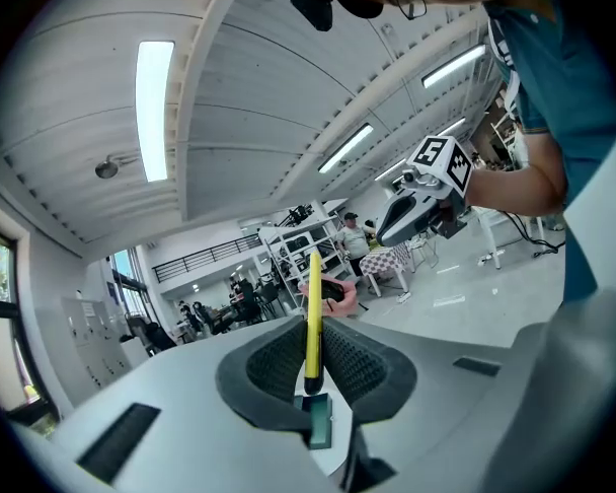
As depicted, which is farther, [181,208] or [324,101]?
[181,208]

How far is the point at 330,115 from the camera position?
2.20 meters

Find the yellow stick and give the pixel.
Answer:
(313, 315)

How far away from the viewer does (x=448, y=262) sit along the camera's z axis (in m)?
2.65

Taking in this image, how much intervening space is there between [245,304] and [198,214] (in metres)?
2.51

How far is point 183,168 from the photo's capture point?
1.49 metres

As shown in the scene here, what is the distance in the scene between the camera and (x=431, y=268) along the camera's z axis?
2907 millimetres

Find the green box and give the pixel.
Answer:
(317, 420)

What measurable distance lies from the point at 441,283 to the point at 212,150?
172.16 inches

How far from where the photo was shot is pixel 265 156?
2.60m

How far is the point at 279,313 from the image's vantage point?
4342 millimetres

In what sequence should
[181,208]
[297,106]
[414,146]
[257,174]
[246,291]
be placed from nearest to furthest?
[297,106] → [181,208] → [257,174] → [246,291] → [414,146]

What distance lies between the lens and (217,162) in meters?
2.10

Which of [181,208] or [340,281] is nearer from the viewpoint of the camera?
[181,208]

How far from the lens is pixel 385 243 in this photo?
0.23m

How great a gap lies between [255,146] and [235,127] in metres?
0.55

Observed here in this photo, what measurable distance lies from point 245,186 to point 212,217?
41.20 inches

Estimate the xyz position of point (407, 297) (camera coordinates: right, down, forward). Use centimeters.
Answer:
(184.3, 96.5, 247.4)

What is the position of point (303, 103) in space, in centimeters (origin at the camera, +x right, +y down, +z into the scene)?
(-7.5, -212.6, 176.8)
